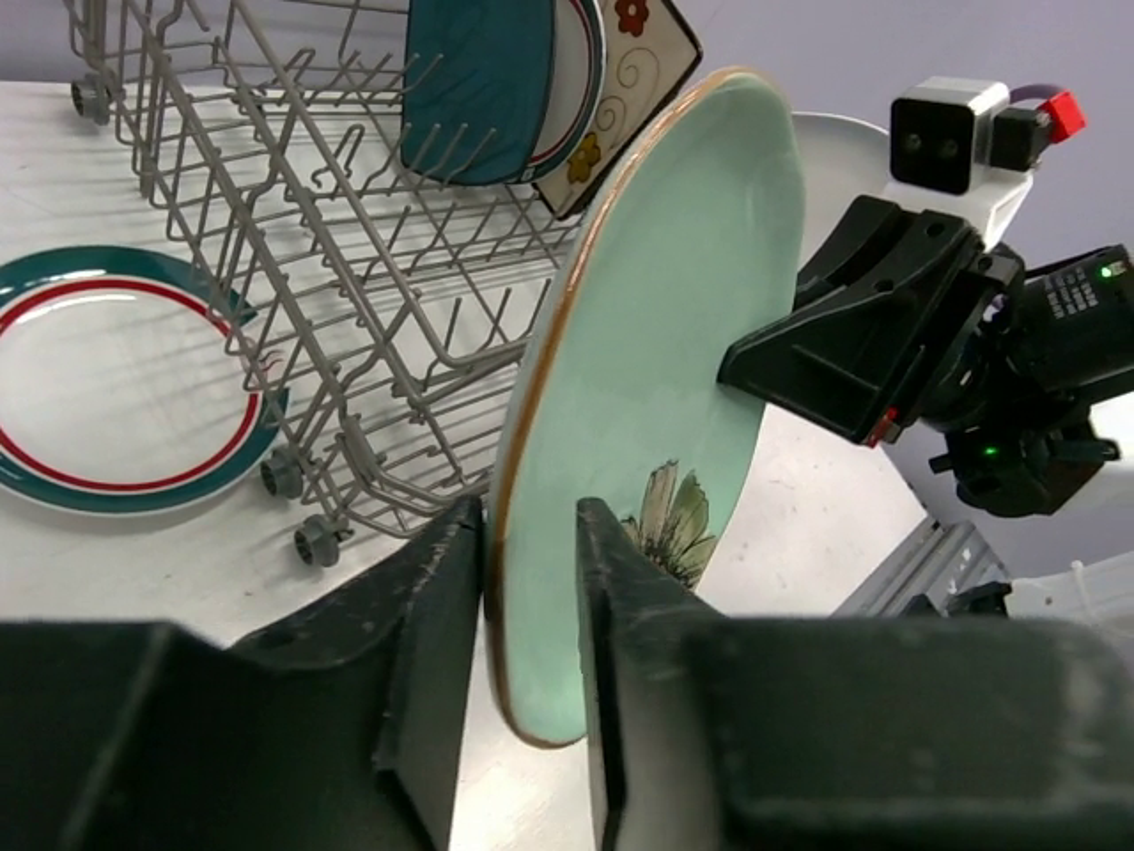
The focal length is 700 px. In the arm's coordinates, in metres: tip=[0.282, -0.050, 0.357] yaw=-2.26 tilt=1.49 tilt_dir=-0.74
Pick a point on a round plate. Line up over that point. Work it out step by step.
Round plate: pixel (128, 408)
Where the gripper would land: (511, 525)
Offset right in the picture ≈ -0.124 m
Offset up in the picture ≈ 0.193 m
Picture right, in the arm's axes = (cos(yaw), sin(yaw)) = (cos(-2.26), sin(-2.26)) = (-0.636, -0.772)
Picture up, in the arm's axes = (-sin(yaw), cos(yaw)) = (0.772, -0.636)
Move = offset right × picture right + offset up × picture up = -0.124 × (-0.636, -0.772) + 0.193 × (0.772, -0.636) = (0.228, -0.027) m
Goal = tip + move = (0.282, -0.050) + (0.228, -0.027) = (0.510, -0.077) m
Distance to move = √(0.228² + (-0.027)²) = 0.230 m
Lined up already (within 0.02 m)? 0.230 ≥ 0.02, so no
